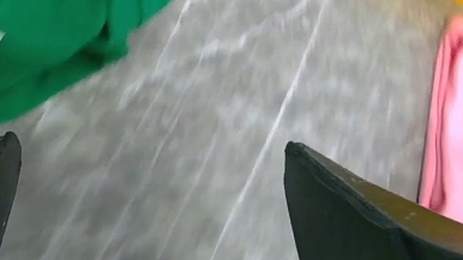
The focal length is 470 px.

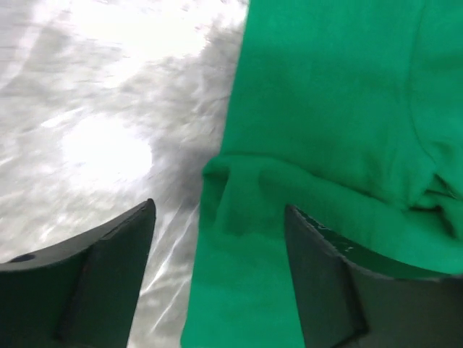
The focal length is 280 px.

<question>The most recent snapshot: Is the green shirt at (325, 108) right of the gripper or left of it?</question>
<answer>Right.</answer>
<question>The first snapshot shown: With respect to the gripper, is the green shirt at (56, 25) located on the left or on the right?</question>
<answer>Left.</answer>
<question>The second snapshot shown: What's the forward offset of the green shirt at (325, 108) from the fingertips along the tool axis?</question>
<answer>5.5 cm.</answer>
